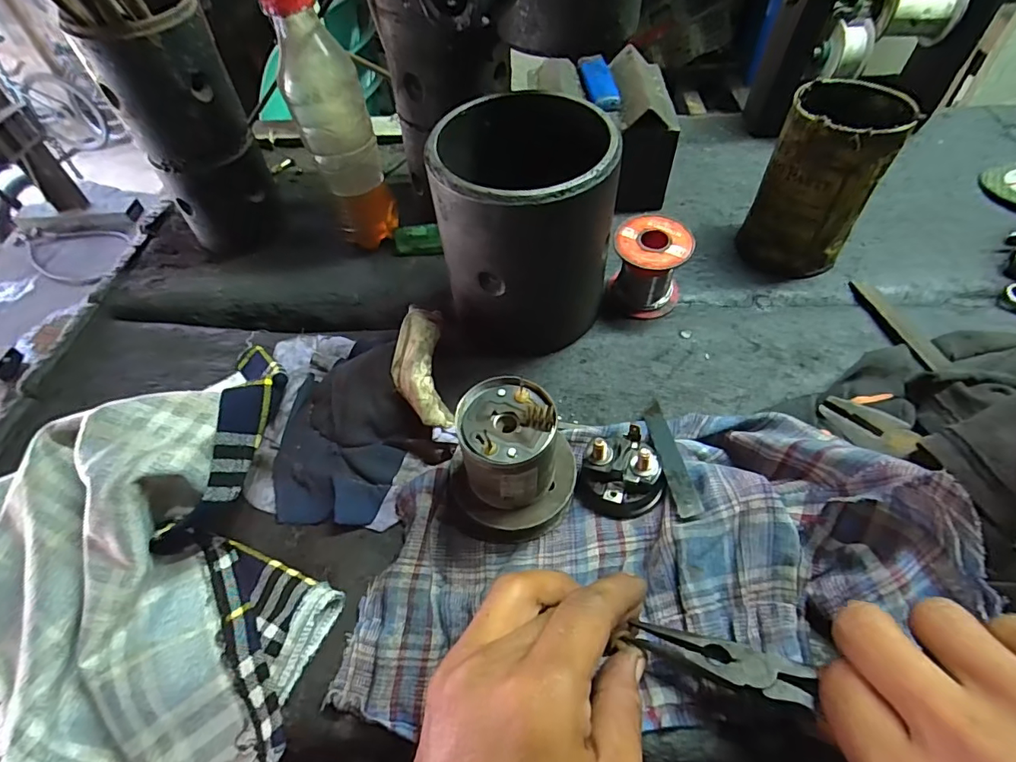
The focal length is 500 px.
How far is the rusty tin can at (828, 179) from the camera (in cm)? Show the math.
Edges: (869, 82), (773, 275)
Real span ~ 15.9 cm
Span in the image = sqrt((869 - 773)**2 + (275 - 82)**2) = 216 px
Depth = focal length * real span / span in the image = 500 * 15.9 / 216 = 36.8 cm
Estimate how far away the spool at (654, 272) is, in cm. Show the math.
Edges: (650, 214), (650, 319)
Real span ~ 7.7 cm
Span in the image = 319 - 214 = 105 px
Depth = focal length * real span / span in the image = 500 * 7.7 / 105 = 36.7 cm
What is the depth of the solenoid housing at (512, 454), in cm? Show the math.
Edges: (512, 375), (512, 534)
Real span ~ 8.6 cm
Span in the image = 534 - 375 = 159 px
Depth = focal length * real span / span in the image = 500 * 8.6 / 159 = 27.0 cm
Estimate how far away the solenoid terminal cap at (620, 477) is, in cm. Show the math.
Edges: (630, 423), (630, 518)
Real span ~ 5.3 cm
Span in the image = 518 - 423 = 95 px
Depth = focal length * real span / span in the image = 500 * 5.3 / 95 = 27.9 cm
